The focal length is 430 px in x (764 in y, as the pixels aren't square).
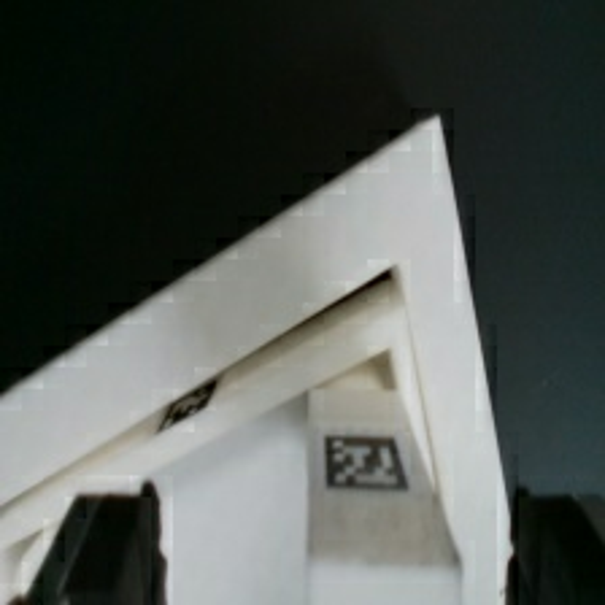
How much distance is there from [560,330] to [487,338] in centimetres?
2.8

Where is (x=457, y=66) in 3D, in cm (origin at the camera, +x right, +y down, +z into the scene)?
(5.5, -4.8, 15.7)

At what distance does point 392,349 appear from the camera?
143 mm

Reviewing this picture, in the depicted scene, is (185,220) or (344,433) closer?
(344,433)

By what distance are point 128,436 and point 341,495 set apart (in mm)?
86

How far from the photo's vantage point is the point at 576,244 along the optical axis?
0.163 metres

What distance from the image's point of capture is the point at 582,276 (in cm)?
16.5

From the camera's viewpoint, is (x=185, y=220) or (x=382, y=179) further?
(x=185, y=220)

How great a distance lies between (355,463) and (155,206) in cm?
9.9

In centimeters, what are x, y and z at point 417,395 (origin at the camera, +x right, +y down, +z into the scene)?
(3.8, 1.9, 14.6)

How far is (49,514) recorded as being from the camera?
0.155m

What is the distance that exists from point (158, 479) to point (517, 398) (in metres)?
0.147

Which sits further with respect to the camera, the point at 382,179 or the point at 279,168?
the point at 279,168

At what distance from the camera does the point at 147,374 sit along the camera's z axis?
0.481 ft

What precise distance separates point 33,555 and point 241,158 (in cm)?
13.0

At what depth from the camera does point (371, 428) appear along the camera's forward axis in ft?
0.424

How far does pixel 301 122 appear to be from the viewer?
161 mm

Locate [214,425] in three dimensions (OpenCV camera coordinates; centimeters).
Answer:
(-3.2, 2.5, 14.7)

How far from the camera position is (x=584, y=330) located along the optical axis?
0.548 feet

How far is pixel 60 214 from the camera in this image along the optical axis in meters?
0.168

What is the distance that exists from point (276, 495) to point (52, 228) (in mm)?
108
